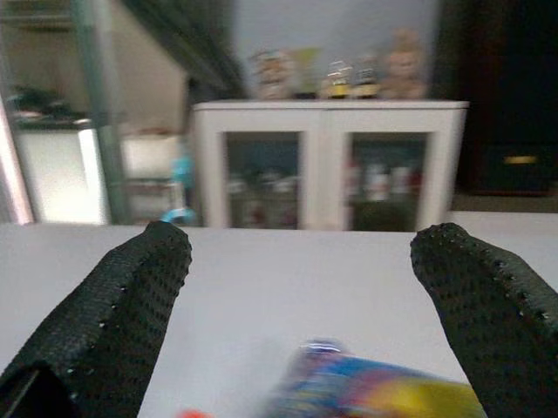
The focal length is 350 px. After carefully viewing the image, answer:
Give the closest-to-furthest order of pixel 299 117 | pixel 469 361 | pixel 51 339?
1. pixel 51 339
2. pixel 469 361
3. pixel 299 117

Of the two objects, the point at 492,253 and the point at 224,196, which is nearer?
the point at 492,253

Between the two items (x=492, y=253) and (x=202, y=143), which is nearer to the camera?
(x=492, y=253)

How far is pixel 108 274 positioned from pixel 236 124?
0.92 meters

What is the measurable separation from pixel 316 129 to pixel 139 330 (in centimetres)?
91.0

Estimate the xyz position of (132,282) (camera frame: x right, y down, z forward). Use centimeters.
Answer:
(-2.8, 1.5, 6.8)

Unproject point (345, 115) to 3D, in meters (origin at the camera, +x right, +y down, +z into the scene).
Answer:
(0.176, -0.234, 0.922)

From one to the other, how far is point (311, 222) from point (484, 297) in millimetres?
956

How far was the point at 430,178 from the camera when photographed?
957 millimetres

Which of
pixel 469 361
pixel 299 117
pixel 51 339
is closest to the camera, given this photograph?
pixel 51 339

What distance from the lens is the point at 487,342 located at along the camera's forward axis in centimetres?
7.4

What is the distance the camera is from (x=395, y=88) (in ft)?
3.53

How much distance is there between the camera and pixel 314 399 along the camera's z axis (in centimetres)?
20.5

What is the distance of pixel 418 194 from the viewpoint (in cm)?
98.9

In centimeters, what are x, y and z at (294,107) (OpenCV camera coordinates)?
(4.3, -25.7, 93.1)

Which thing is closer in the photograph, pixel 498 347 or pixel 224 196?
pixel 498 347

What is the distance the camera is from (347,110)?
918mm

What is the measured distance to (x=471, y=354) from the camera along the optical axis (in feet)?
0.26

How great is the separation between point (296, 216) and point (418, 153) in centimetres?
37.8

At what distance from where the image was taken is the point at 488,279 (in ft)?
0.24

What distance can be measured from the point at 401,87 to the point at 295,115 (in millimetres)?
375

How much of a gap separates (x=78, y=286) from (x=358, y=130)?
92.5cm

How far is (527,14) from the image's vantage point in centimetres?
81.9
